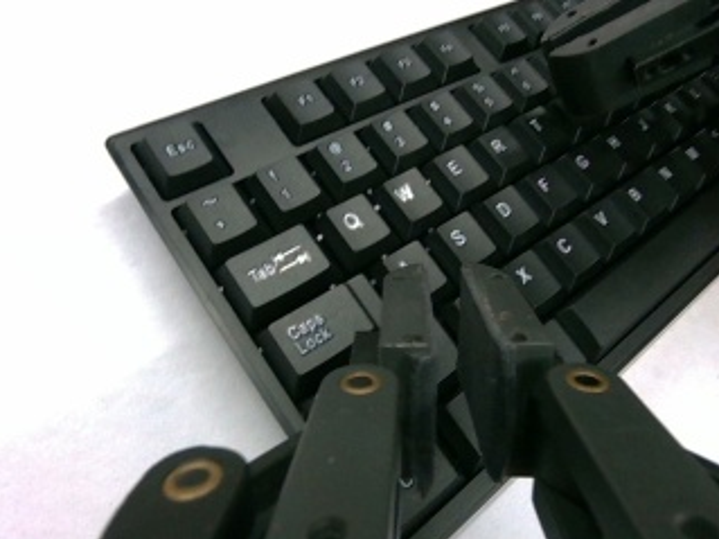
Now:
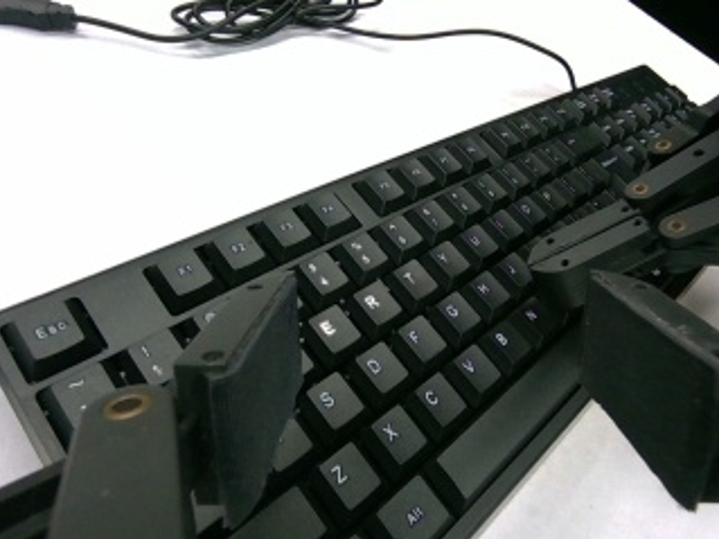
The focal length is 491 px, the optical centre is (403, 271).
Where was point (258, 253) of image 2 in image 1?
[377, 88]
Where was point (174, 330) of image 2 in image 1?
[300, 159]
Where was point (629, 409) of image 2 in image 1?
on the gripper
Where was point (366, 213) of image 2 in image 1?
[483, 56]
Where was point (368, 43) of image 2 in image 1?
out of view
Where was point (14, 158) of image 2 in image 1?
out of view
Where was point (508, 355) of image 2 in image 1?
[642, 211]
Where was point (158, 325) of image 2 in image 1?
[284, 153]
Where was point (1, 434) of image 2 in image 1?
[138, 255]
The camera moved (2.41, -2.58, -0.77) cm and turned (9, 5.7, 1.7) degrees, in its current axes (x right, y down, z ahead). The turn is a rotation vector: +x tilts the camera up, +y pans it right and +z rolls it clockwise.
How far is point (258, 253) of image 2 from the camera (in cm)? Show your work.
In image 1: (377, 88)
Lens distortion: small
Without the rotation = (377, 88) rotated by (-9, -5.7, -1.7) degrees = (326, 172)
Disparity in y = 172 - 253 = -81 px
Pixels from centre = 172 - 271 = -99 px
Depth = (focal length * move down - pixels from centre * move ahead) / disparity = (491 * (-2.58) - (-99) * (-0.77)) / (-81) = (-1266.78 - 76.23) / (-81) = -1343.01 / (-81) = 16.6 cm
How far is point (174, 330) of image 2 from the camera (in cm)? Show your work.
In image 1: (300, 159)
Lens distortion: small
Without the rotation = (300, 159) rotated by (-9, -5.7, -1.7) degrees = (248, 240)
Disparity in y = 240 - 330 = -90 px
Pixels from centre = 240 - 271 = -31 px
Depth = (focal length * move down - pixels from centre * move ahead) / disparity = (491 * (-2.58) - (-31) * (-0.77)) / (-90) = (-1266.78 - 23.87) / (-90) = -1290.65 / (-90) = 14.3 cm
